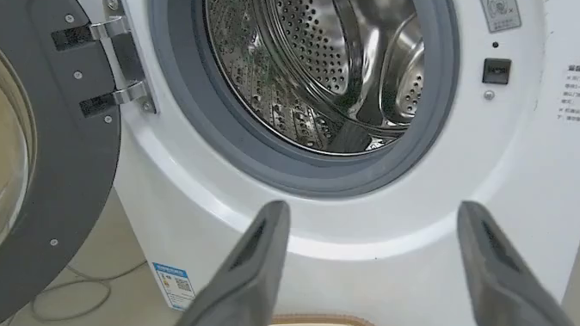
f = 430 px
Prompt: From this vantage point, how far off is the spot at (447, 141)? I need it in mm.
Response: 395 mm

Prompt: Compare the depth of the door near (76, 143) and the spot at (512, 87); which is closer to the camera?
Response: the spot at (512, 87)

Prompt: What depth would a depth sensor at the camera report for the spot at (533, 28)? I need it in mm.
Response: 310 mm

